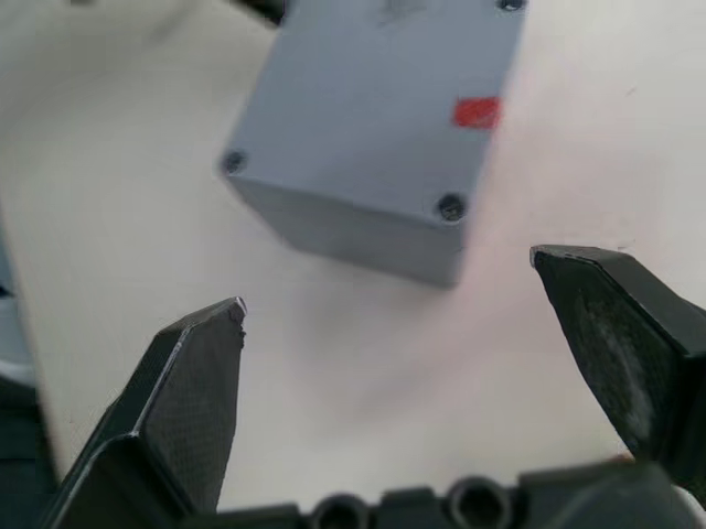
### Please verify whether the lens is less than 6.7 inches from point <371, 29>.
Yep.

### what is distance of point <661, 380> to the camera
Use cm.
6.2 centimetres.

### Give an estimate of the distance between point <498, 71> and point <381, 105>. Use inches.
1.2 inches.

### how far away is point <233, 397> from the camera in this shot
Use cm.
9.1 centimetres.

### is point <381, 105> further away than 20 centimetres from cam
Nope.

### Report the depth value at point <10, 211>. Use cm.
18.4 centimetres.

